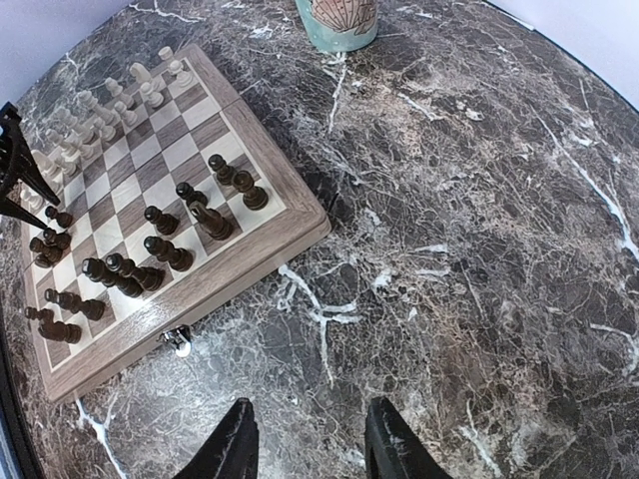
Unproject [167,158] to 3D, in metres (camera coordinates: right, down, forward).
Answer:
(-0.124, -0.071, 0.273)

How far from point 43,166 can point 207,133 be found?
21.4 cm

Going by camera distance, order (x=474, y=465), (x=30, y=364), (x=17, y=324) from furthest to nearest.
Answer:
(x=17, y=324) → (x=30, y=364) → (x=474, y=465)

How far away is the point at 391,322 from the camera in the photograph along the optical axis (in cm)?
21.5

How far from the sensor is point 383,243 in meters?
0.235

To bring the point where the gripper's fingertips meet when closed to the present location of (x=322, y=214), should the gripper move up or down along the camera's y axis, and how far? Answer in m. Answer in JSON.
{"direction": "up", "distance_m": 0.069}

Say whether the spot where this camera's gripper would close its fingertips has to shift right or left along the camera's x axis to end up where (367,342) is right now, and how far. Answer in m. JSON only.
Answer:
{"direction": "right", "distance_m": 0.037}

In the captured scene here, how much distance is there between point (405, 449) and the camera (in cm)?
6.5

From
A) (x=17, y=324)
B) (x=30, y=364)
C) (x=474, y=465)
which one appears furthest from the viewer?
(x=17, y=324)

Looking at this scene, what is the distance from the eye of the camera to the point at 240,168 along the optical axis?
0.252 metres

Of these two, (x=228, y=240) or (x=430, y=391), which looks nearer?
(x=430, y=391)

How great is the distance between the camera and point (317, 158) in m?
0.272

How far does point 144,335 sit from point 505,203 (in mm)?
281

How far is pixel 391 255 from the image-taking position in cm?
23.1

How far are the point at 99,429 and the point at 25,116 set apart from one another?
0.568 metres

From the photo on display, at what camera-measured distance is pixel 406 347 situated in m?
0.207

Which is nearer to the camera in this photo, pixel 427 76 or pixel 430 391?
pixel 430 391

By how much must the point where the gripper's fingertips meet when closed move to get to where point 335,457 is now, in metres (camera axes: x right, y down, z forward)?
(0.016, 0.088, 0.096)

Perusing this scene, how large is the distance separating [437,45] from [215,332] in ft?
1.107

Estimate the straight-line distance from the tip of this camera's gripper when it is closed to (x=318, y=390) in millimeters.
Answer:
124

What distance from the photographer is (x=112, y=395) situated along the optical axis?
0.767ft

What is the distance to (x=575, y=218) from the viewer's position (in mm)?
209

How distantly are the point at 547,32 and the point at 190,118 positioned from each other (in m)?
0.416

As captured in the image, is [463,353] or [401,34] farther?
[401,34]

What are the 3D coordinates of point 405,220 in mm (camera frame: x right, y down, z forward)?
(68, -14, 238)

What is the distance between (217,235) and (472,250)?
0.176 metres

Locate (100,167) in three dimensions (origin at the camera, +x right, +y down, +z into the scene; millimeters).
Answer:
(-209, -73, 293)
